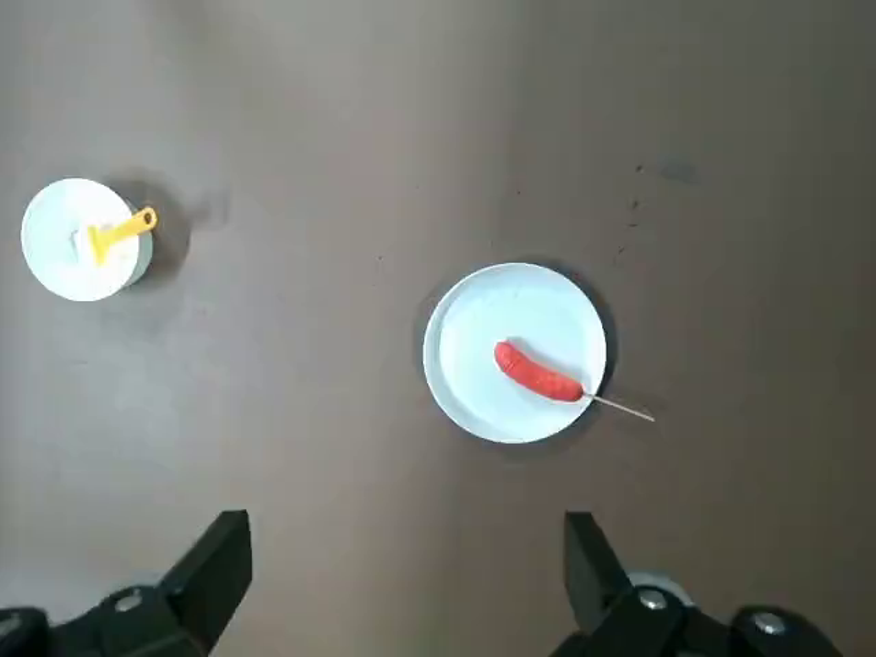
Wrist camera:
Would a rule saying the gripper must be to the right of the red sausage, in the camera's view, be satisfied?
Answer: no
Would a sideways shift to the camera's left take the gripper toward or away from the red sausage?
Answer: away from
